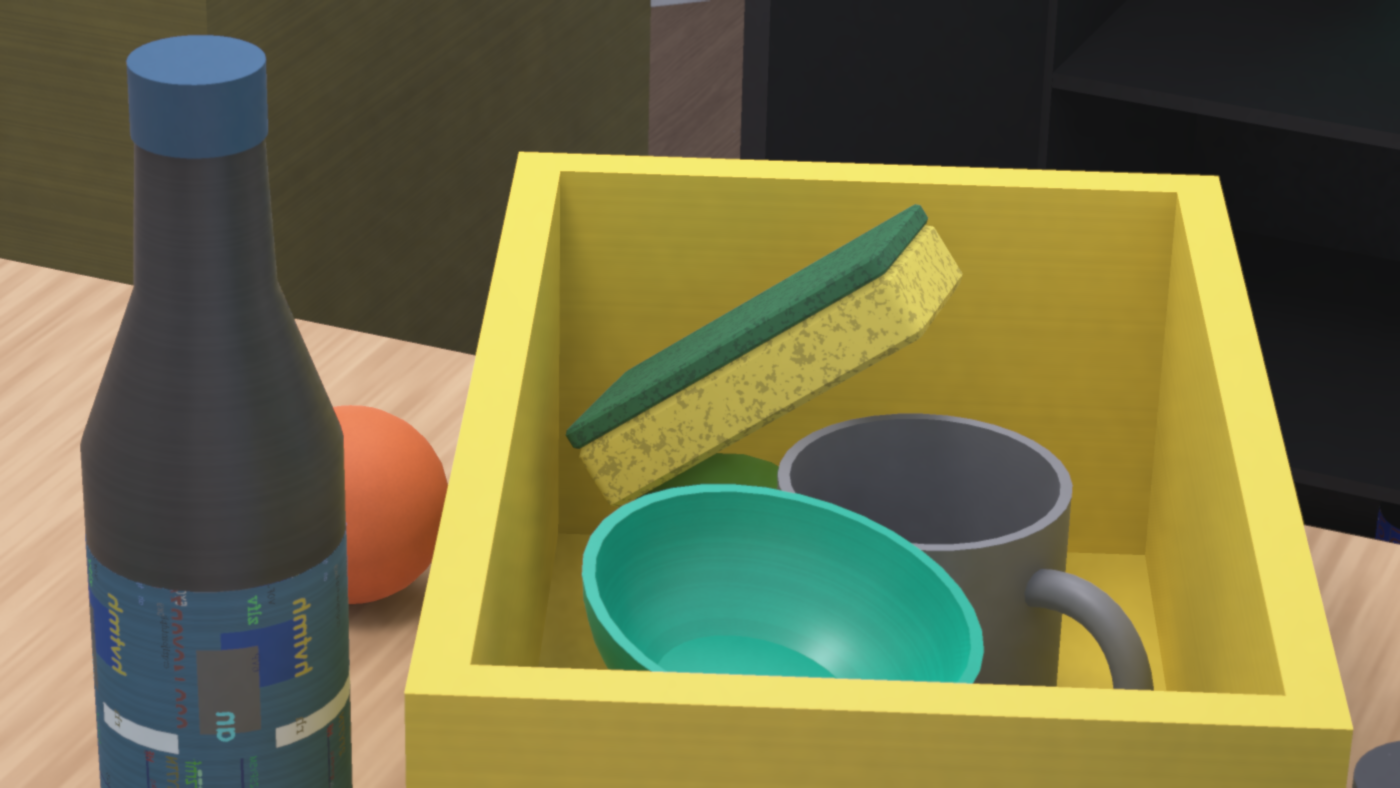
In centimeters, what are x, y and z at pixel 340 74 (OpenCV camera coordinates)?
(-20.0, -17.8, 198.7)

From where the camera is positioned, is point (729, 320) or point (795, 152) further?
point (795, 152)

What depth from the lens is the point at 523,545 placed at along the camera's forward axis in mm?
916

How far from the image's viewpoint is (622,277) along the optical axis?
102.5 centimetres

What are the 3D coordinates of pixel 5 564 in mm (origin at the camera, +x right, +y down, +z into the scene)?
(-203, 50, 1044)

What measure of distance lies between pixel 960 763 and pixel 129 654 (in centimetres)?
19.5

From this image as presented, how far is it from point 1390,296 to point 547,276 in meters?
1.216

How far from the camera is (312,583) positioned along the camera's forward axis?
81.3cm

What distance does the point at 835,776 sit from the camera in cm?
75.9

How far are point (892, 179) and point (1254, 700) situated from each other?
0.289m

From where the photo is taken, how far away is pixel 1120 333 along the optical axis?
40.44 inches

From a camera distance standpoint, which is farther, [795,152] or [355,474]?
[795,152]

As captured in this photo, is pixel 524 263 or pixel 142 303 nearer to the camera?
pixel 142 303

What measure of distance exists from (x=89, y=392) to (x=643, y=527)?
35.4cm

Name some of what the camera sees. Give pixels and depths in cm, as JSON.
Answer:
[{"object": "bottle", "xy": [213, 465], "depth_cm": 78.9}, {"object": "sponge", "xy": [766, 357], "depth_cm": 93.3}]

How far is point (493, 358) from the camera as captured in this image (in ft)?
2.954

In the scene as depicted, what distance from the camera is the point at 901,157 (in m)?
1.762

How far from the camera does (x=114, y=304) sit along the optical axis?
1.207m
